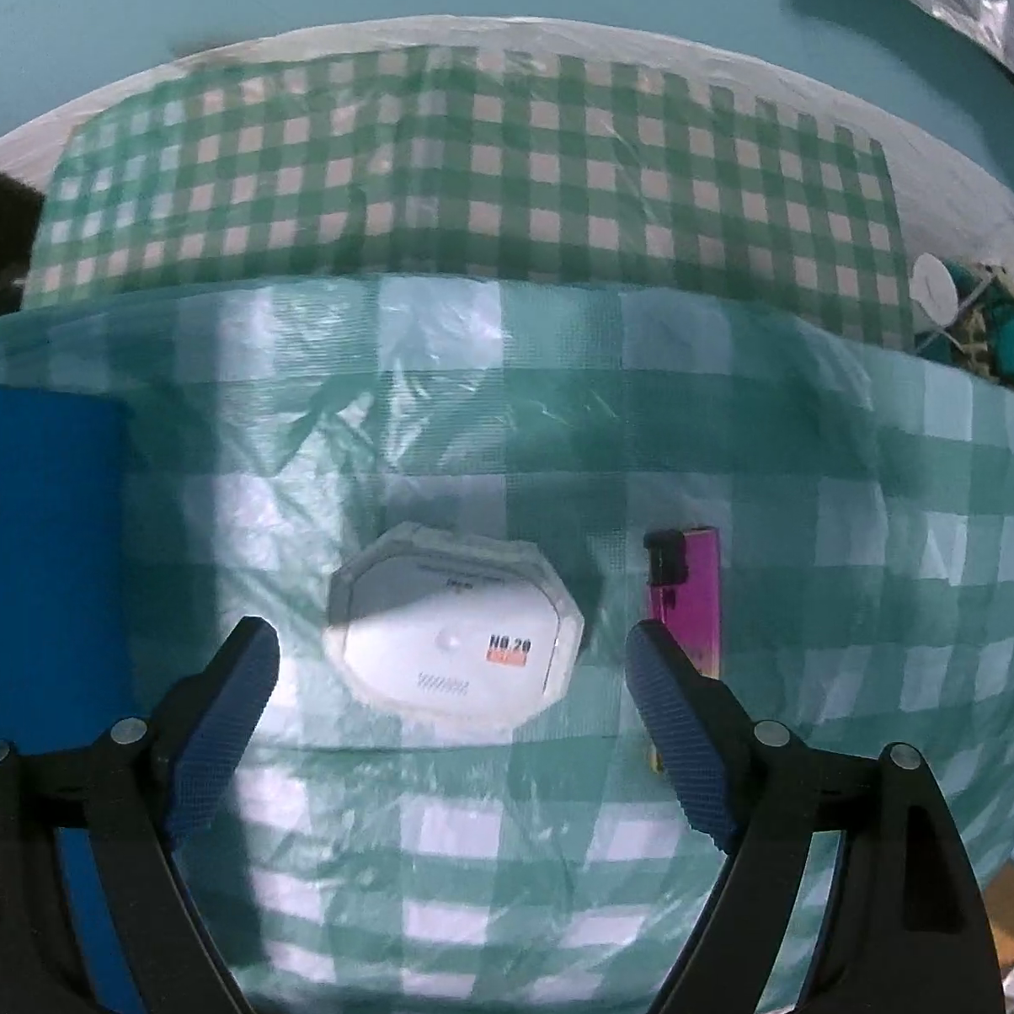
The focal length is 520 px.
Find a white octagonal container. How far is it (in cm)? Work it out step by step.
Location: (453, 635)
Endpoints: (327, 609), (577, 653)
Apparent size = √((577 − 327)² + (653 − 609)²) = 254 px
Actual size ≈ 6.7 cm
Depth = focal length × actual size / apparent size = 520 × 6.7 / 254 = 13.7 cm
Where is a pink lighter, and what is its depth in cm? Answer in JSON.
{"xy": [684, 596], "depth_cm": 13.4}
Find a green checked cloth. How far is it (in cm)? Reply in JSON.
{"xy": [559, 466], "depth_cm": 14.4}
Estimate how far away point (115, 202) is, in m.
0.499
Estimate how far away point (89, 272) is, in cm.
51.3
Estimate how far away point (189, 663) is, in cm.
16.0
